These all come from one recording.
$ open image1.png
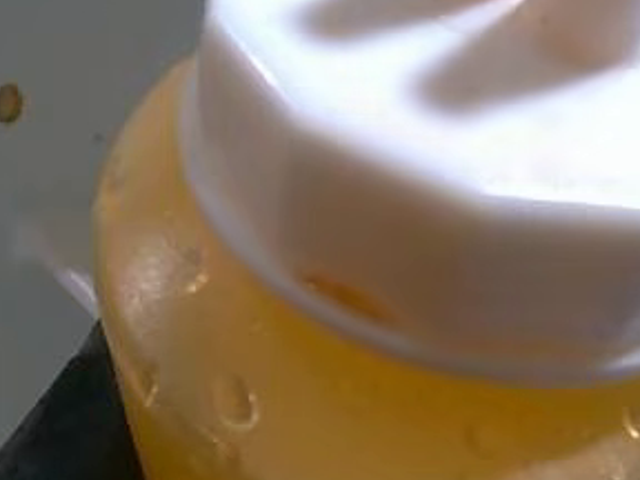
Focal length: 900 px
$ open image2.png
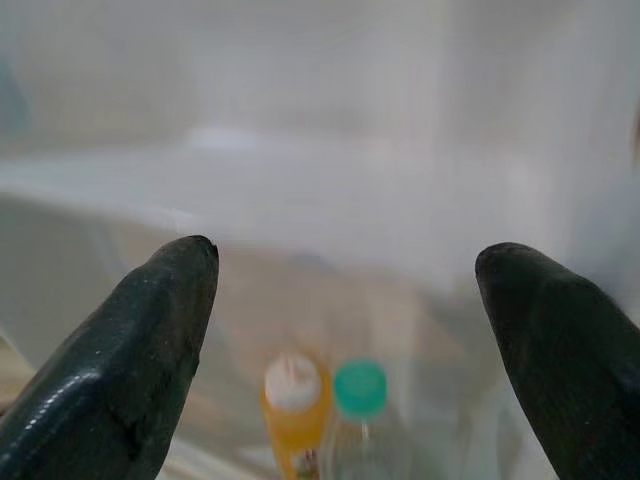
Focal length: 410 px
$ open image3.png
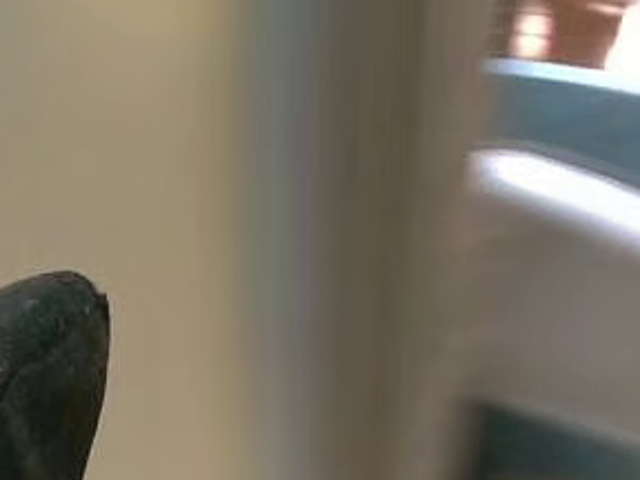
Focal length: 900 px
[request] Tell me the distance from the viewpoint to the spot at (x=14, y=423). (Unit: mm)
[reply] The photo places the spot at (x=14, y=423) at a depth of 73 mm.
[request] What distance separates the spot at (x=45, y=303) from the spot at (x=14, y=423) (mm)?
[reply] A straight line from the spot at (x=45, y=303) to the spot at (x=14, y=423) would be 16 mm long.
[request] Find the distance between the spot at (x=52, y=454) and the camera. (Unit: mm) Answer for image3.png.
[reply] Seen from the camera, the spot at (x=52, y=454) lies at a depth of 82 mm.
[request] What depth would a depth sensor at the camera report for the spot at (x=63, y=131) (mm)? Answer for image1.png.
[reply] As far as I can tell, the spot at (x=63, y=131) is 315 mm from the camera.
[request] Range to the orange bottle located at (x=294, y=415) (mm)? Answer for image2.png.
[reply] The distance from the camera to the orange bottle located at (x=294, y=415) comes out to 256 mm.
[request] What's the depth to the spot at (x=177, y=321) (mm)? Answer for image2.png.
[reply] Looking through the camera, the spot at (x=177, y=321) is about 71 mm away.
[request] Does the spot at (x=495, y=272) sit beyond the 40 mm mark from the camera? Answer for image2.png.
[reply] Yep
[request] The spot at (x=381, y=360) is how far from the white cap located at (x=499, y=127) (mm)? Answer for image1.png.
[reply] The distance of the white cap located at (x=499, y=127) from the spot at (x=381, y=360) is about 16 mm.
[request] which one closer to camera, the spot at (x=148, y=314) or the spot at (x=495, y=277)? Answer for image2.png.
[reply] Between the spot at (x=148, y=314) and the spot at (x=495, y=277), the one closer to the camera is the spot at (x=148, y=314).
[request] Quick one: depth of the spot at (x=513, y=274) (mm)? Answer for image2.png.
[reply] Looking through the camera, the spot at (x=513, y=274) is about 86 mm away.
